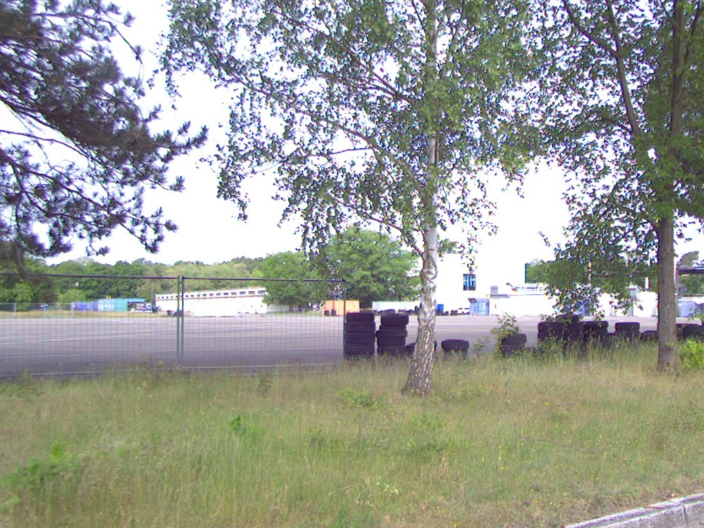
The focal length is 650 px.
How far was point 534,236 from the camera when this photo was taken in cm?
1550

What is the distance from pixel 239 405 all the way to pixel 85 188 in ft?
15.4

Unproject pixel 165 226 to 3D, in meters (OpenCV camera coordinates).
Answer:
(-3.04, -0.57, 10.78)

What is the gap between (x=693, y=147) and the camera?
33.2 ft

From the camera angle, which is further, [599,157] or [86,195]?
[599,157]

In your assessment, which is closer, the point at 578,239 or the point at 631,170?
the point at 631,170

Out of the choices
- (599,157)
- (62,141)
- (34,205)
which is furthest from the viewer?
(599,157)

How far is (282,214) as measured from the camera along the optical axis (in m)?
10.2

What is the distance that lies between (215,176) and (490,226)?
4871 millimetres

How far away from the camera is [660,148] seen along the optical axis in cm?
1003

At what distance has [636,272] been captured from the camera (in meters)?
12.4

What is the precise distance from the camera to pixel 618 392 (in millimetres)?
8506

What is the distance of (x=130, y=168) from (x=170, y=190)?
0.79 m

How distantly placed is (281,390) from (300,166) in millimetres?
3519

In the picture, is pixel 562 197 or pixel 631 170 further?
pixel 562 197

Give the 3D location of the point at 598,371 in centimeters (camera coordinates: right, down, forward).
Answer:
(401, 168, 1032)

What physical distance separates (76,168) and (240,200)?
7.71ft

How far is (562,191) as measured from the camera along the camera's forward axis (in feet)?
43.2

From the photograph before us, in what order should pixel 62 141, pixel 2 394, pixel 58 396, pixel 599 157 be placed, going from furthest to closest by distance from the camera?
pixel 599 157
pixel 62 141
pixel 2 394
pixel 58 396

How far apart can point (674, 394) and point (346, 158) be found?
5269 millimetres

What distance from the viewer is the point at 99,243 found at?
35.0ft

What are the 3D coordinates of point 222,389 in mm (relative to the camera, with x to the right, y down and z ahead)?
(-1648, 1542, 8298)

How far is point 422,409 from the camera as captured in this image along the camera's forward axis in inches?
290
